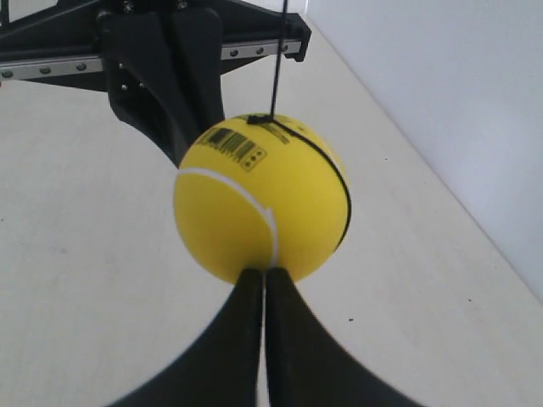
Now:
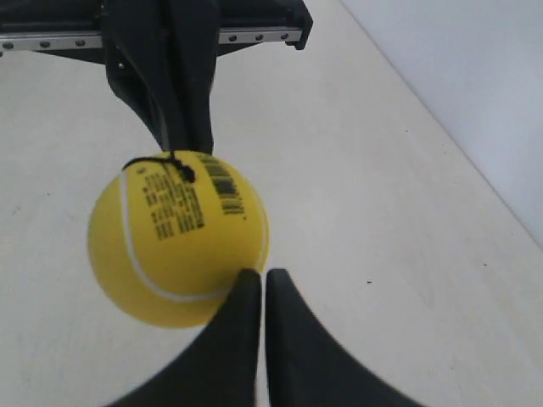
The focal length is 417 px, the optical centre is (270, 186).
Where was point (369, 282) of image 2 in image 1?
[351, 320]
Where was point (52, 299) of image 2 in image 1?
out of view
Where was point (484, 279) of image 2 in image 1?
[471, 319]
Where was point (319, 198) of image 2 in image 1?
hidden
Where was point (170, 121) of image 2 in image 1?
moved
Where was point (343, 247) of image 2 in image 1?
[324, 280]
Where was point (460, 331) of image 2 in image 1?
[447, 376]
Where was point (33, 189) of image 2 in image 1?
out of view
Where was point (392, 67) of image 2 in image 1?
[376, 97]
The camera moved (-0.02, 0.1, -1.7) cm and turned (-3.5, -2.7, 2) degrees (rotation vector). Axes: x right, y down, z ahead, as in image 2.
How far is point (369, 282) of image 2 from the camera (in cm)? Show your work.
In image 1: (351, 320)
Lens distortion: small
With the camera's turn undone = (351, 320) rotated by (3.5, 2.7, -2) degrees = (374, 290)
Shift in y = 290 − 282 = 8 px, too small to triangulate
Estimated depth ≈ 28.5 cm
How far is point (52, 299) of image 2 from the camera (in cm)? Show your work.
In image 1: out of view, so can't triangulate
Estimated depth ≈ 25.7 cm
